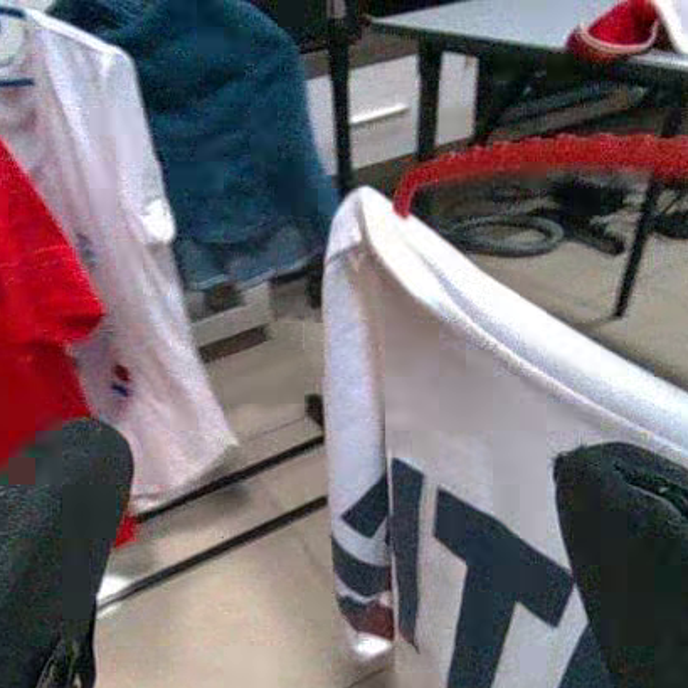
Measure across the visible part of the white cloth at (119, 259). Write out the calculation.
Physical size ≈ 46.6 cm
Edges: (15, 53), (221, 458)
Size in the image = √((221 − 15)² + (458 − 53)²) = 454 px
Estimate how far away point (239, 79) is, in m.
0.697
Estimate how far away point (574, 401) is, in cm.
23.9
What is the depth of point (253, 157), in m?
0.737
